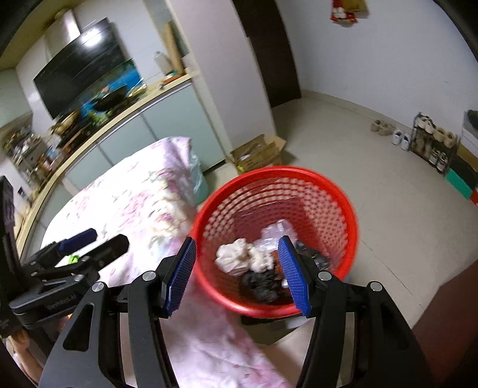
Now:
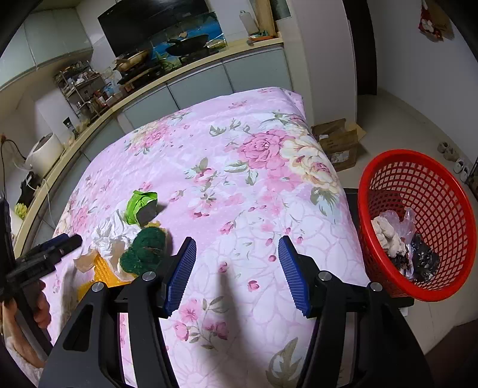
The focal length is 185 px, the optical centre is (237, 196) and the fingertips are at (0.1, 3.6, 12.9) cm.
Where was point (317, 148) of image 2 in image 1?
[168, 199]
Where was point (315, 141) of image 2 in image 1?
[171, 191]
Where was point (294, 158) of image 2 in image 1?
[147, 214]
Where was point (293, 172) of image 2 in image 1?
[144, 226]
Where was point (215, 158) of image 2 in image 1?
[110, 222]
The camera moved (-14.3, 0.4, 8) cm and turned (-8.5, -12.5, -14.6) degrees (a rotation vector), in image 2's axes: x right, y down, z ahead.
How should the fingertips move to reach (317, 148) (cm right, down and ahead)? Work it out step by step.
Same point in image 1: (168, 199)
Lens distortion: too large to triangulate
Depth by eye: about 21.4 cm
Right of the camera: about 10.2 cm
Down from the camera: about -6.0 cm
From the fingertips = (right, down, depth) - fingertips = (10.2, -6.0, 21.4) - (0.1, 3.6, 12.9) = (10.1, -9.6, 8.5) cm
Between the fingers? no
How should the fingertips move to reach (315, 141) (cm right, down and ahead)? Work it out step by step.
Same point in image 1: (171, 191)
Lens distortion: too large to triangulate
Depth by eye: about 23.0 cm
Right of the camera: about 10.8 cm
Down from the camera: about -7.6 cm
From the fingertips = (right, down, depth) - fingertips = (10.8, -7.6, 23.0) - (0.1, 3.6, 12.9) = (10.7, -11.2, 10.1) cm
Between the fingers? no
